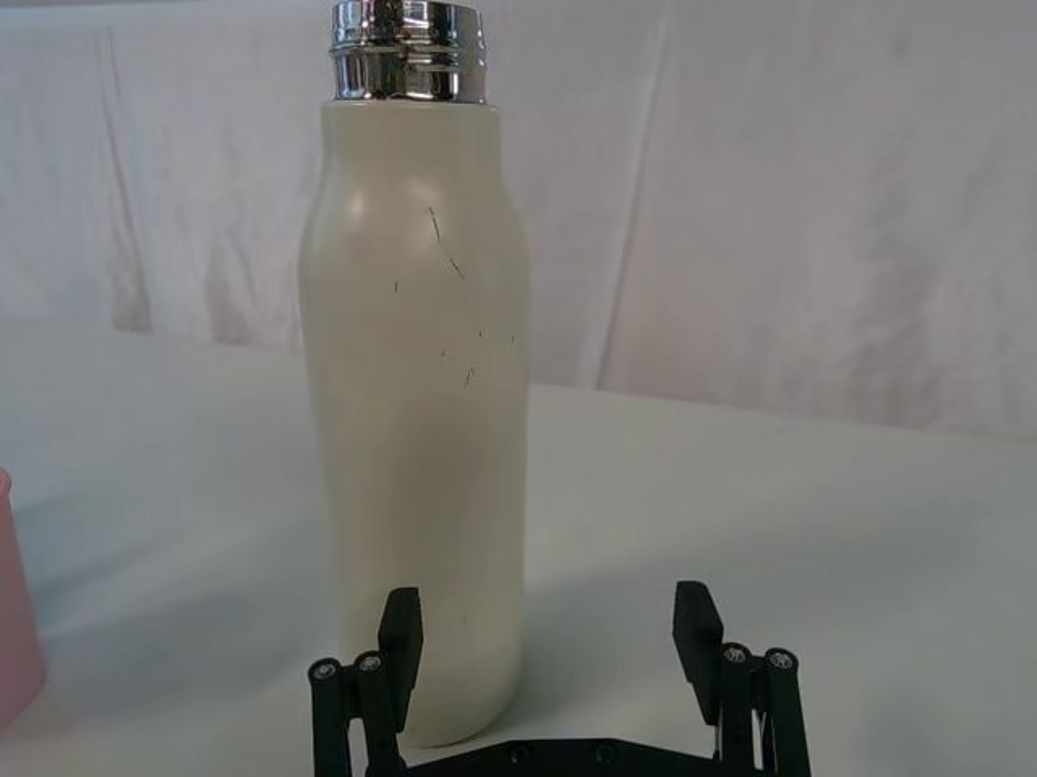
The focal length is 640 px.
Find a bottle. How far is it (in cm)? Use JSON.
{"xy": [412, 258], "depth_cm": 15.4}
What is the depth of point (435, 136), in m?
0.15
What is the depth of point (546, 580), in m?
0.30
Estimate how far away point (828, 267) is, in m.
0.50
